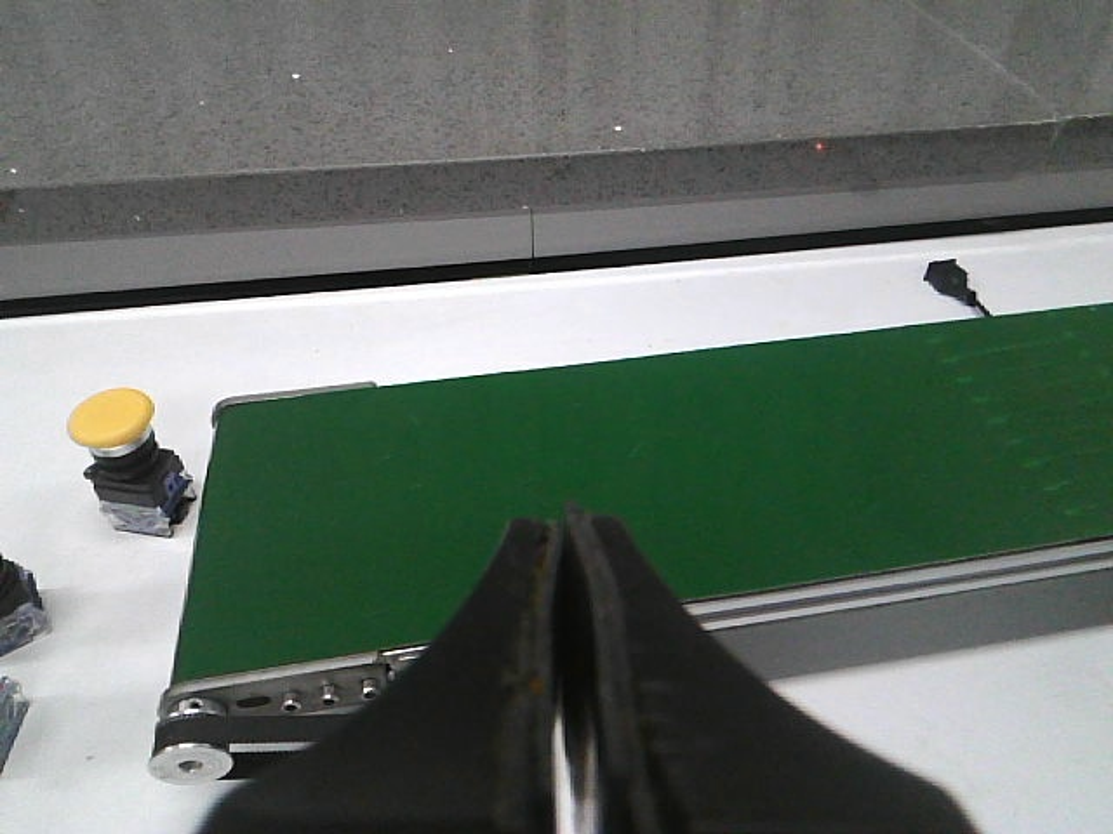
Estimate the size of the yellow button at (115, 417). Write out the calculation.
Actual size ≈ 3.8 cm
Edges: (70, 417), (152, 417)
Size in the image = 152 − 70 = 82 px
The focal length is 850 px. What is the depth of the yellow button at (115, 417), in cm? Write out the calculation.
Depth = focal length × actual size / size in the image = 850 × 3.8 / 82 = 39.4 cm
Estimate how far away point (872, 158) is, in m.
0.598
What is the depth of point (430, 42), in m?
0.706
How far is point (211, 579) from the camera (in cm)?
34.8
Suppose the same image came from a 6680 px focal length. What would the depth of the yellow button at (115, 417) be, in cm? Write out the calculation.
Depth = focal length × actual size / size in the image = 6680 × 3.8 / 82 = 309.6 cm
